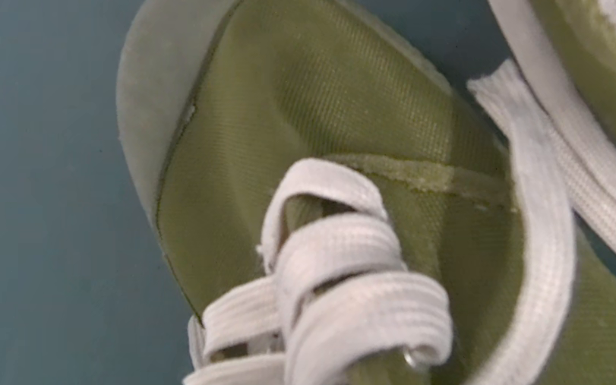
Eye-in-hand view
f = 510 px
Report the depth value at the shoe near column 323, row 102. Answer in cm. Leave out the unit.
12.4
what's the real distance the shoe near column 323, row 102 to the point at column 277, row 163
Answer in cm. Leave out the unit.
1.8
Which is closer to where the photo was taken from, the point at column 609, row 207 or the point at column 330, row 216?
point at column 330, row 216
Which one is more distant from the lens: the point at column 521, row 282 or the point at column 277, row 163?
point at column 277, row 163
